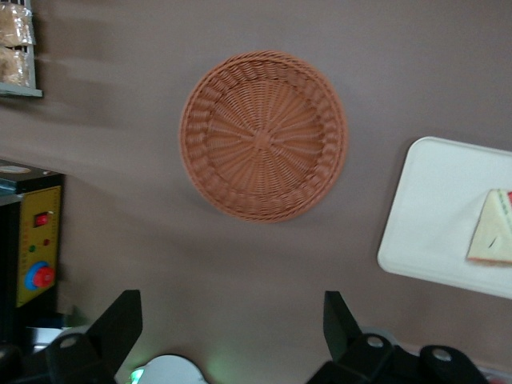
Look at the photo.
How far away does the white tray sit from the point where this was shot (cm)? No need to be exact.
57 cm.
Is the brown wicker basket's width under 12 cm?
No.
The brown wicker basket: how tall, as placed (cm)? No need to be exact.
5 cm.
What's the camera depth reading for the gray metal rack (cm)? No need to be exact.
57 cm.
